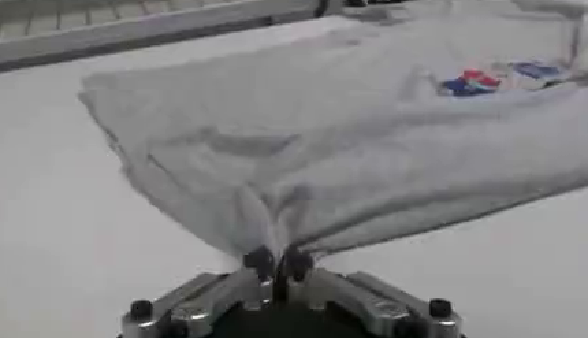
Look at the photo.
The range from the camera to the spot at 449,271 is 23.0 cm.
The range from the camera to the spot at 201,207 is 27.2 cm.
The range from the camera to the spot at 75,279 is 22.6 cm.
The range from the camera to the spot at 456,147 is 31.4 cm.
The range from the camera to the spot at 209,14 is 89.5 cm.
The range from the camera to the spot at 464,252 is 24.1 cm.
